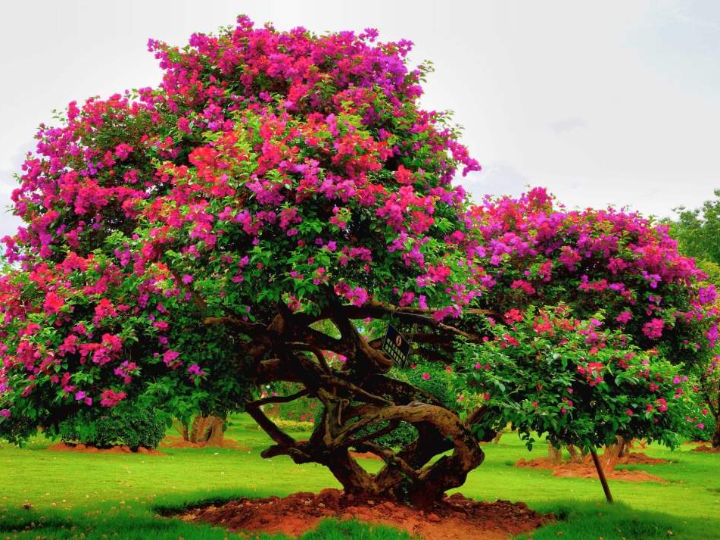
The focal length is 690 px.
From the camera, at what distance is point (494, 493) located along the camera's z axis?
57.5 ft

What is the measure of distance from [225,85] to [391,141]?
3.13 metres

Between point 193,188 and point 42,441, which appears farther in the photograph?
point 42,441

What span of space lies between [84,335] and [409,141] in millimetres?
4986

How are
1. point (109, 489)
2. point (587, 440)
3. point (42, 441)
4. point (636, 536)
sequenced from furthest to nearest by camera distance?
point (42, 441)
point (109, 489)
point (636, 536)
point (587, 440)

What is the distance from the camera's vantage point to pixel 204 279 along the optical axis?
803 cm

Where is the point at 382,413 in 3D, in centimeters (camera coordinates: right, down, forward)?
(36, 229, 1113)

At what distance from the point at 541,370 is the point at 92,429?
239 inches

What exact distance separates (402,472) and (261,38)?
7.57m

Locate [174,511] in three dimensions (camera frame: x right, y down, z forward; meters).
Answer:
(-3.47, 4.52, 12.91)

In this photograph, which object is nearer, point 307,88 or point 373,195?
point 373,195

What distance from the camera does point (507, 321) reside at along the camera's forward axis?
34.5 ft

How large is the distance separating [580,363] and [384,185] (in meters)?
3.59

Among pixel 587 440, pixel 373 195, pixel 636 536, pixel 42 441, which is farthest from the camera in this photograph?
pixel 42 441

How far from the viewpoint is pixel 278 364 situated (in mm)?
10769

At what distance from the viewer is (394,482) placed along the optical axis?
12.0m

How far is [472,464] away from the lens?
11.4 metres

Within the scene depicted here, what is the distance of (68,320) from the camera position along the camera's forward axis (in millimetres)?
8648

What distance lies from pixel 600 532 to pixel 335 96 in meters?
8.06

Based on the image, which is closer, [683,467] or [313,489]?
[313,489]

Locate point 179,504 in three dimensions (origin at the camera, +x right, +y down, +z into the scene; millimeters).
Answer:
(-3474, 4490, 13246)

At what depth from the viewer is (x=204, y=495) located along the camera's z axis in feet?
46.5

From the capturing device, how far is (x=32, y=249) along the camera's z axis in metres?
10.5
